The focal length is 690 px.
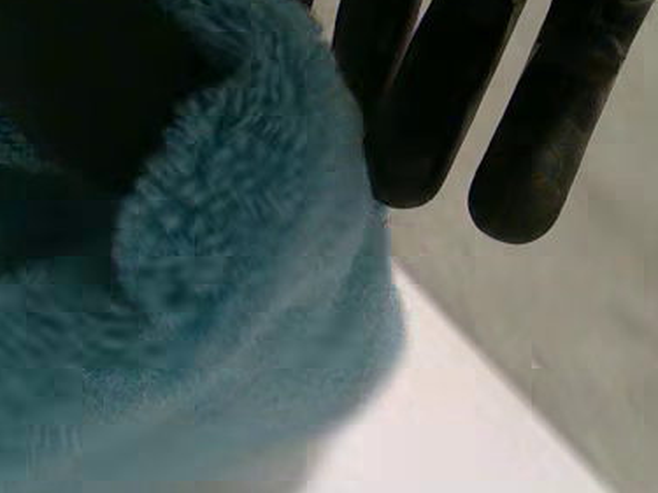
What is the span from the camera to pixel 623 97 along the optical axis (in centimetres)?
52.8

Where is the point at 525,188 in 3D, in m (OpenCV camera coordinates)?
(0.034, -0.010, 0.120)

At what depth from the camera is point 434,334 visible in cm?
55.4

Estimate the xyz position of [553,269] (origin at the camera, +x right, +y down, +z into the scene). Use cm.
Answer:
(18.1, 1.8, 56.8)

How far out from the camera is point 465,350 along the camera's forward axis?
22.61 inches

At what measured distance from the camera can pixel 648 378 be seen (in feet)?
1.82

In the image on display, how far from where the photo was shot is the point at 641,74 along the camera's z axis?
52.0 centimetres

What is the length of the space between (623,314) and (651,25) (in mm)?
221

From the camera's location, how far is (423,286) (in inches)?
24.08

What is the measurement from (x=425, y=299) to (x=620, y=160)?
18.8 cm

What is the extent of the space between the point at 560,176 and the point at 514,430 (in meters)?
0.44

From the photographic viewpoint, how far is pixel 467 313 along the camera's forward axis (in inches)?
23.67

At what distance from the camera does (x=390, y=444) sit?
1.319 feet

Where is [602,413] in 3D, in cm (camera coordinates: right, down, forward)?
(22.1, 13.5, 57.1)

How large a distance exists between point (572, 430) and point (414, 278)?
0.18 meters

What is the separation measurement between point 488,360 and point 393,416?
0.619 ft

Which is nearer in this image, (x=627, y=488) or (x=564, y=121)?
(x=564, y=121)

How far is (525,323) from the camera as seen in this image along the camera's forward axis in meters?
0.58

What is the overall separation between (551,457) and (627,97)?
27.9cm
